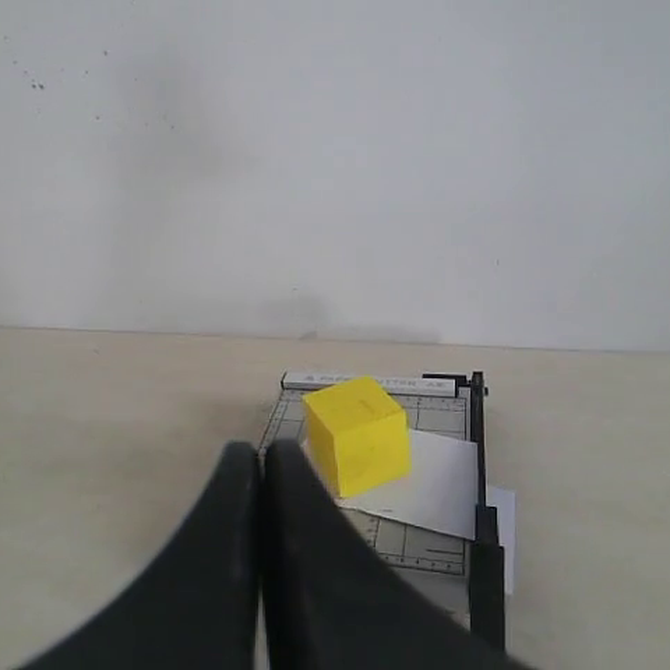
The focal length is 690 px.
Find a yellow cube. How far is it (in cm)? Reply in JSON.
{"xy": [358, 436], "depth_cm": 51.7}
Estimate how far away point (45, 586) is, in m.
0.55
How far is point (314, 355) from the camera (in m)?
0.81
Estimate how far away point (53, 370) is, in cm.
86.7
